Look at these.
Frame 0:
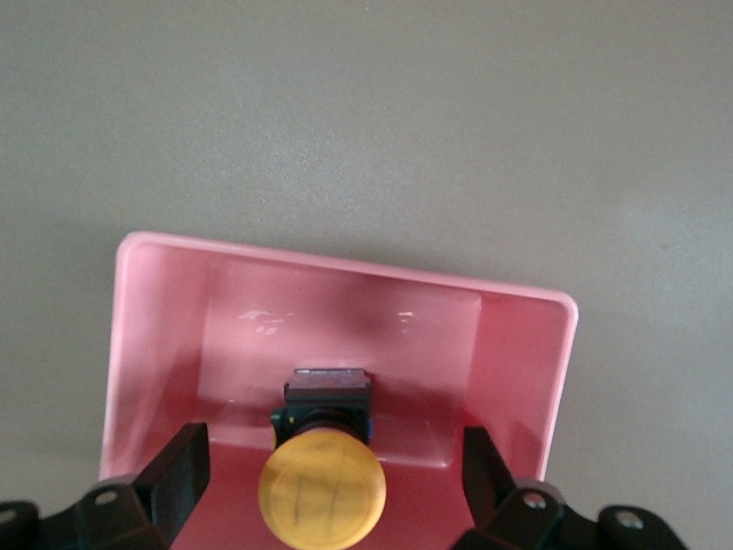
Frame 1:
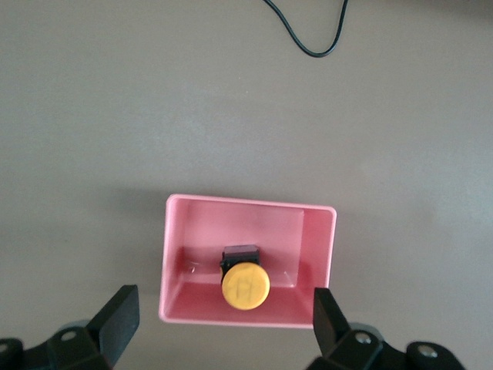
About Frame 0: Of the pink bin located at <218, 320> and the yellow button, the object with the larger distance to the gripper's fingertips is the pink bin.
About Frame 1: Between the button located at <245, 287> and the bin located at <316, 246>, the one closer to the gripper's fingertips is the button.
